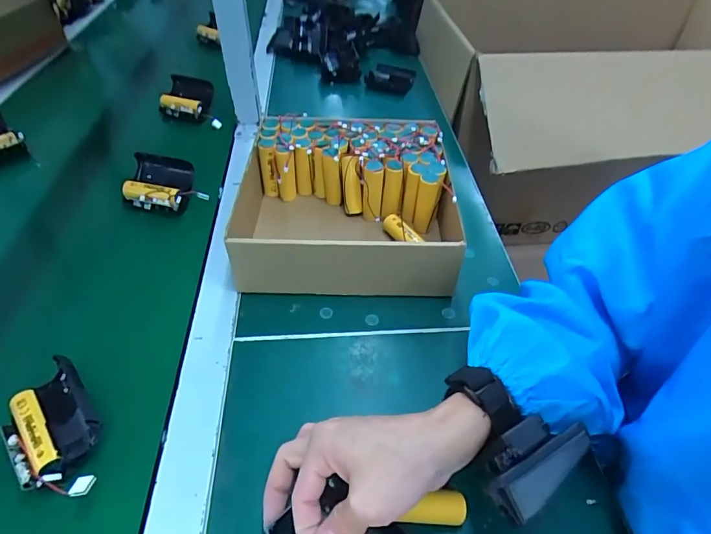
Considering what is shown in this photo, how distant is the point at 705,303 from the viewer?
26.3cm

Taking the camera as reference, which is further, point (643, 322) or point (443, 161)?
point (443, 161)

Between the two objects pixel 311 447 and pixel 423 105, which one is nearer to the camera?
pixel 311 447

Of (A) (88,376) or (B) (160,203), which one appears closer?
(B) (160,203)

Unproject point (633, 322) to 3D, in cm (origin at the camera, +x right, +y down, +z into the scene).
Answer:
(19.5, 3.9, 31.1)

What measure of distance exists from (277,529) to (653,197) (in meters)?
0.339

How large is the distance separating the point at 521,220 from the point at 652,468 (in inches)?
27.14

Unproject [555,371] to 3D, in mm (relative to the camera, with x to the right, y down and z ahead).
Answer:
(130, 68, 288)

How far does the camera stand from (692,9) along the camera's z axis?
39.06 inches

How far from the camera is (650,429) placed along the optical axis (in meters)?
0.283

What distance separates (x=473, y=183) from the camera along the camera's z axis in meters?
0.595

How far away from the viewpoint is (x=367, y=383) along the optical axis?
0.396m

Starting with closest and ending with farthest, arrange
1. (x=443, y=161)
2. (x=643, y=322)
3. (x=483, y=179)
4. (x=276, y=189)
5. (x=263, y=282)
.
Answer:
(x=643, y=322) → (x=263, y=282) → (x=443, y=161) → (x=276, y=189) → (x=483, y=179)

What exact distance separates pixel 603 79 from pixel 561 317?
51.4cm

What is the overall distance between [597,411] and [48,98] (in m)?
1.254

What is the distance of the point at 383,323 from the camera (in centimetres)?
43.8

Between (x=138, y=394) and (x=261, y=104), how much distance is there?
749 millimetres

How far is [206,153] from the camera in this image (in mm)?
775

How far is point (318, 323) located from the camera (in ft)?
1.435

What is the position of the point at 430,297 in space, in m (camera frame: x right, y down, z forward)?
(0.078, 0.032, 0.461)

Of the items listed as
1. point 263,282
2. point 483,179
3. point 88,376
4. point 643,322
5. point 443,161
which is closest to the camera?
point 643,322

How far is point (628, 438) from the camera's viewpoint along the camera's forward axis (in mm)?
311

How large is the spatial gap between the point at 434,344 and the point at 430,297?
2.19 inches
